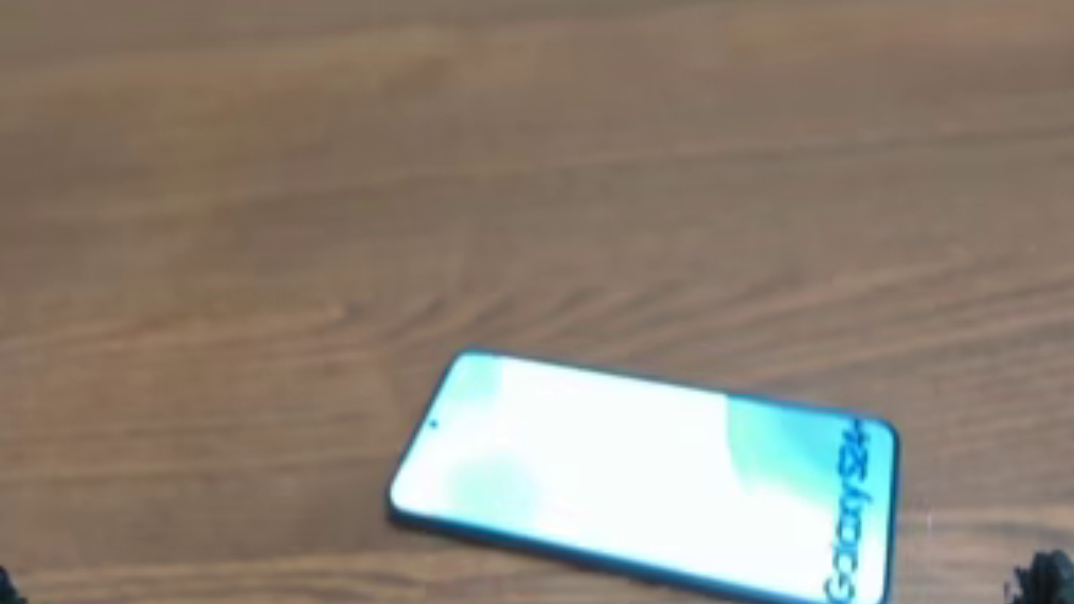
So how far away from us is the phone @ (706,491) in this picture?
32.6 cm
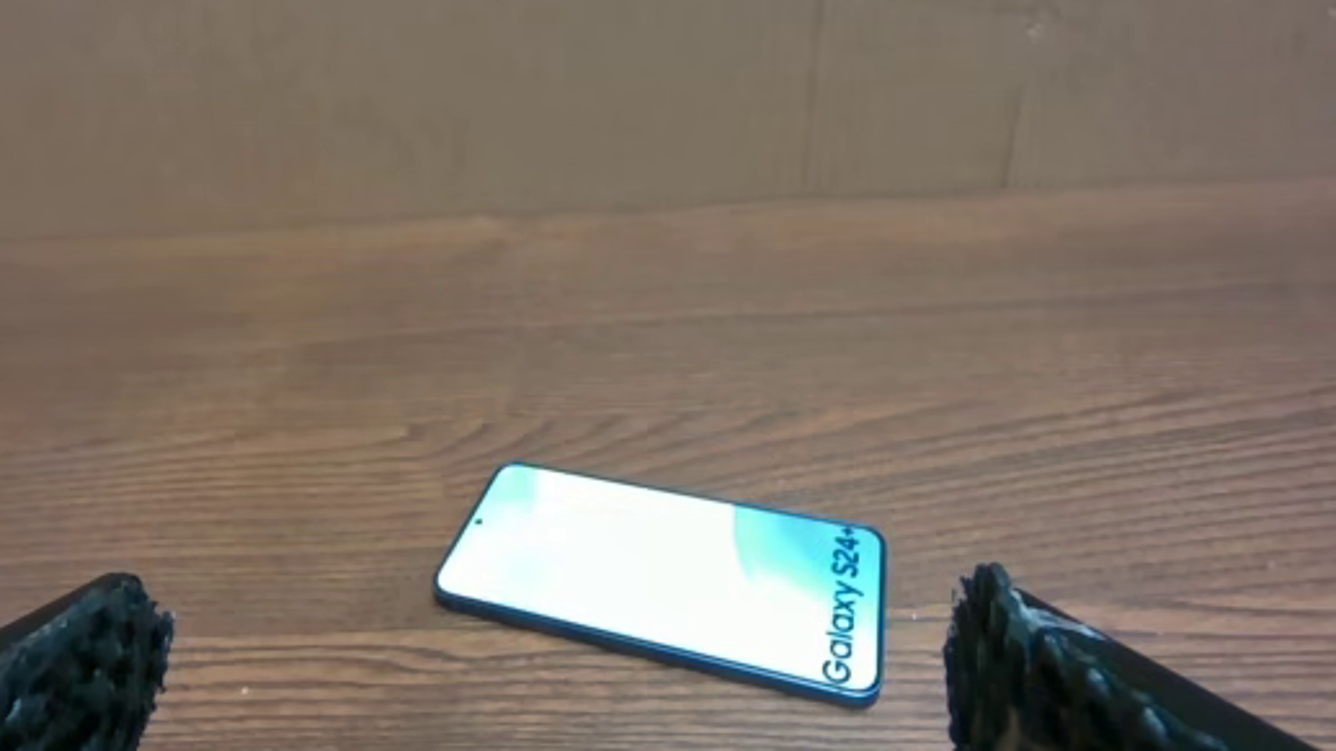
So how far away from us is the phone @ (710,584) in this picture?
29.9 cm
